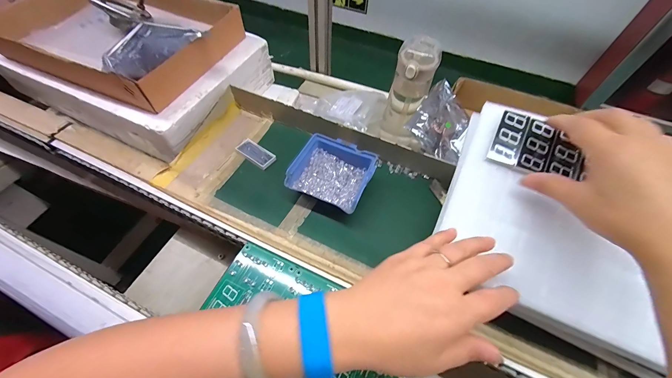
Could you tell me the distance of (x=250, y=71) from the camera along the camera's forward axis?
0.548 metres

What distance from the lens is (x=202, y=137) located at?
463mm

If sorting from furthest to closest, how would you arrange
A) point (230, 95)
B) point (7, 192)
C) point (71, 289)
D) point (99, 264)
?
point (99, 264), point (7, 192), point (230, 95), point (71, 289)

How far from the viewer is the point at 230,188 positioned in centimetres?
41.1

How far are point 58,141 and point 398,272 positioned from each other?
579 millimetres

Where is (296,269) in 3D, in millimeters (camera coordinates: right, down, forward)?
(-49, 100, 355)

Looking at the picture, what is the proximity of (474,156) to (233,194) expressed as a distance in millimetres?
318

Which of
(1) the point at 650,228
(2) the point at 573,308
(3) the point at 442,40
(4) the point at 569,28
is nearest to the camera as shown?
(1) the point at 650,228

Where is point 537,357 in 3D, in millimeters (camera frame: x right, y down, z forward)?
(216, 180, 304)

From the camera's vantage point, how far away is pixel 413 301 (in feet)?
0.661

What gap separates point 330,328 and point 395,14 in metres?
2.160

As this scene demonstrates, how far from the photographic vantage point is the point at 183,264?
0.468m

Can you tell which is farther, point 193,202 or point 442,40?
point 442,40

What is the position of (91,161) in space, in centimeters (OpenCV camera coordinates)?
(-38.5, -4.4, 44.8)

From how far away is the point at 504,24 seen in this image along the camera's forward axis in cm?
178.5

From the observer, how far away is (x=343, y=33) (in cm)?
201.2

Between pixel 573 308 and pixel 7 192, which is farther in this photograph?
pixel 7 192

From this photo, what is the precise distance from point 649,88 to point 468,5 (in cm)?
108.6

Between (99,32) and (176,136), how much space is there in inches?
15.36

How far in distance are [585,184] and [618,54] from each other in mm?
1849

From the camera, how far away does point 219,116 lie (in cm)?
48.4

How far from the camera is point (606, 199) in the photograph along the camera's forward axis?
0.212 metres

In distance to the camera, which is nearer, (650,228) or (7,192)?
(650,228)
